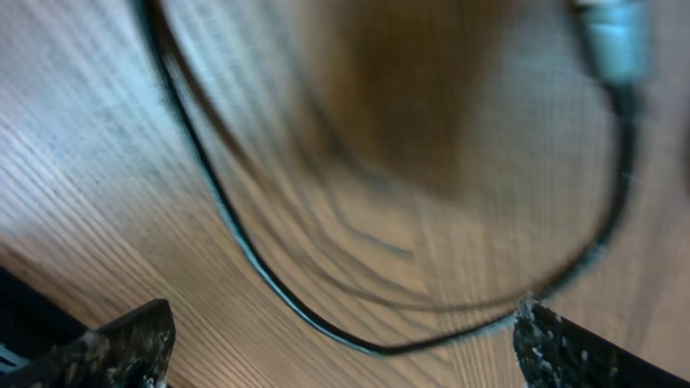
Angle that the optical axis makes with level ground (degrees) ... 51
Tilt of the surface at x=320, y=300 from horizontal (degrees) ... 0
